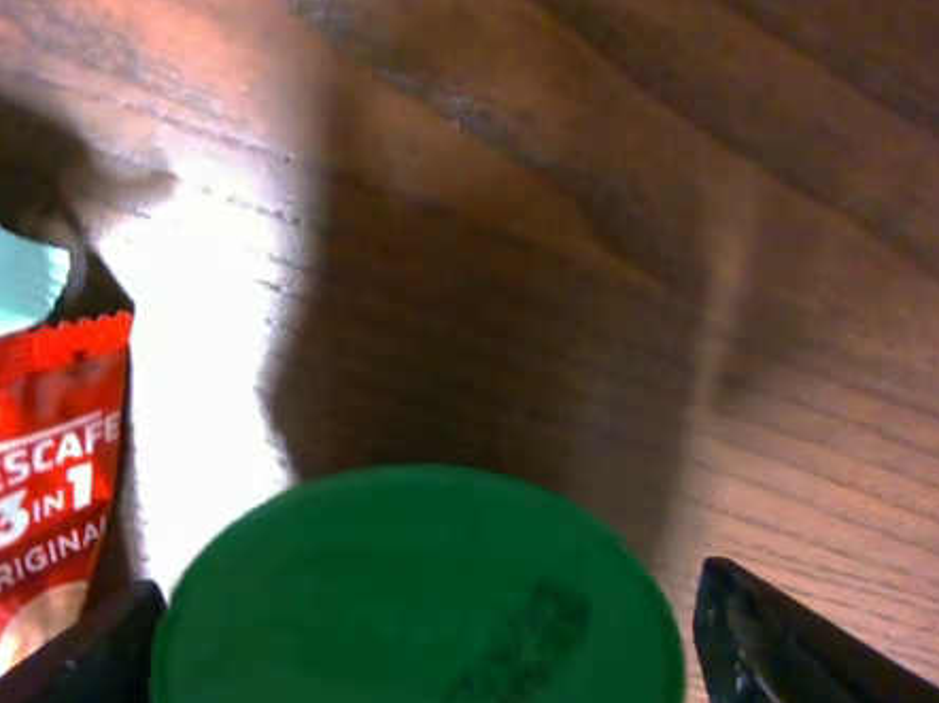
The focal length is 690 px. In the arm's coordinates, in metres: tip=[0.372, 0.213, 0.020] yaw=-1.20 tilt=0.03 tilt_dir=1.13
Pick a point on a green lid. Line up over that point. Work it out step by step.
Green lid: at (419, 621)
Going straight down, the gripper lands at: (415, 630)
Gap right in the image ~ 0.001 m
Gap up in the image ~ 0.005 m
Image right, in the arm's axes = (cos(yaw), sin(yaw)) = (cos(-1.20), sin(-1.20)) = (0.362, -0.932)
Image up, in the arm's axes = (-sin(yaw), cos(yaw)) = (0.932, 0.362)
Move = gap right * image right + gap up * image up = 0.001 * (0.362, -0.932) + 0.005 * (0.932, 0.362) = (0.005, 0.001) m
Goal = tip + move = (0.372, 0.213) + (0.005, 0.001) = (0.377, 0.214) m
Length of the move = sqrt(0.005**2 + 0.001**2) = 0.005 m
Lined up before moving (within 0.02 m)? 0.005 < 0.02, so yes
